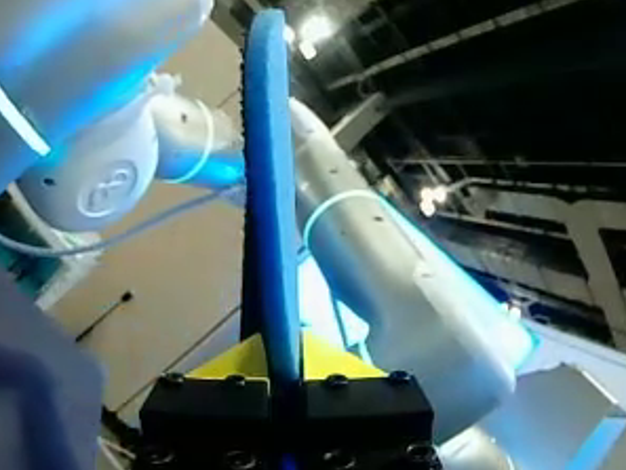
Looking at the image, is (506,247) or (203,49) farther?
(506,247)

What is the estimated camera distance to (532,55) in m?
5.001

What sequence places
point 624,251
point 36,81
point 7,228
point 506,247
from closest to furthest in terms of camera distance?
point 36,81, point 7,228, point 624,251, point 506,247

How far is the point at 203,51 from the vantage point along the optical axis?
209.6cm

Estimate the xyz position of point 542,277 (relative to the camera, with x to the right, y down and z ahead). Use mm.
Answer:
(4320, 935, 7638)

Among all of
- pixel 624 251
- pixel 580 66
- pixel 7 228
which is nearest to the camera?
pixel 7 228

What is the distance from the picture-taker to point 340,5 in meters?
6.478

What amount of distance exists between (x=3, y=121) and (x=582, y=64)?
19.573 feet

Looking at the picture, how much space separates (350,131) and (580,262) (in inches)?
186.87

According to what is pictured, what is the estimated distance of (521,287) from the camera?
317.67 inches

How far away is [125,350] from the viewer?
2.003m

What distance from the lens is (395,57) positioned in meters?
6.675

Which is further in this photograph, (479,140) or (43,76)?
(479,140)

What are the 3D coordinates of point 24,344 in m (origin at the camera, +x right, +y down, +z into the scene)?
(-0.544, 0.235, 0.712)

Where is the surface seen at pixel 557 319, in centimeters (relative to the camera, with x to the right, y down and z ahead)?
(478.3, 182.6, 777.0)

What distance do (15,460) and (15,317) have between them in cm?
37.3

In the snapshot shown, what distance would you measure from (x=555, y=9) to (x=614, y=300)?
514.5cm

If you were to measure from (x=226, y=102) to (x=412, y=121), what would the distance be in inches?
234.44

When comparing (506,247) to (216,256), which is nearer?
(216,256)

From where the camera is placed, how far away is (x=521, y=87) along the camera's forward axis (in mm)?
5465

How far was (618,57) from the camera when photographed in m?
4.102

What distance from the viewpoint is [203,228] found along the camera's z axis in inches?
81.89

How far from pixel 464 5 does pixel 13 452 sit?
624.2cm
